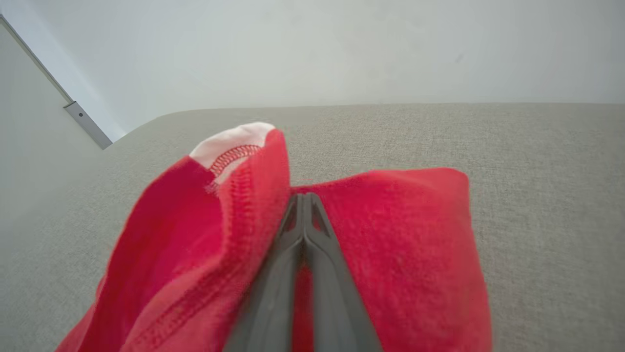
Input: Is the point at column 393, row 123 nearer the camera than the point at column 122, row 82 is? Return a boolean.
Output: True
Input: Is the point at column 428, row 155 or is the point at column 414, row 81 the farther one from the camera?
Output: The point at column 414, row 81
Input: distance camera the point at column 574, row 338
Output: Around 0.086 meters
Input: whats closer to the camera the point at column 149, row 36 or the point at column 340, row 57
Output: The point at column 340, row 57
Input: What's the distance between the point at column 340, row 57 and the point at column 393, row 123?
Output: Around 0.260 meters
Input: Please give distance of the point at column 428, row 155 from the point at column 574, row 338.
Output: Around 0.130 meters
